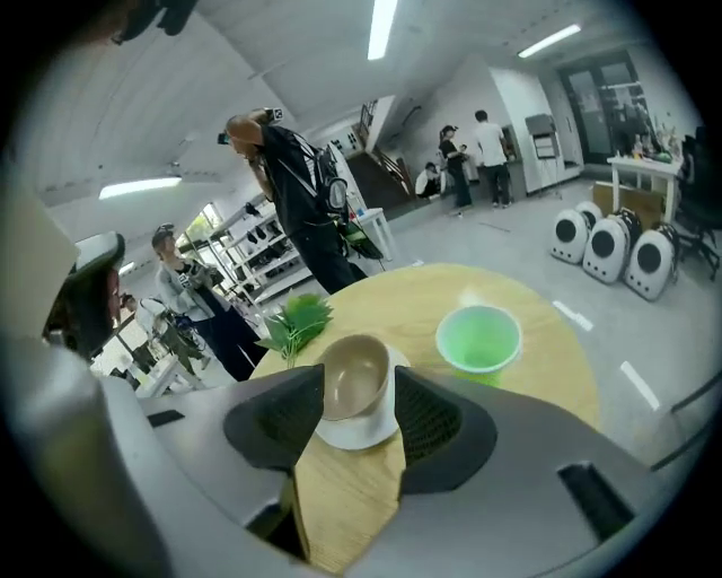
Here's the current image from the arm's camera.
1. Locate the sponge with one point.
I can't see the sponge here.
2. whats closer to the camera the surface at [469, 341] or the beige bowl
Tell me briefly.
The surface at [469, 341] is closest.
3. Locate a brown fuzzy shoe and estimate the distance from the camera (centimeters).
There isn't a brown fuzzy shoe in this view.
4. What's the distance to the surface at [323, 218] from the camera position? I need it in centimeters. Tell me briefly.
Maybe 88.2 cm.
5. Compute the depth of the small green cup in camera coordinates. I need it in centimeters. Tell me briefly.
Roughly 15.4 cm from the viewpoint.
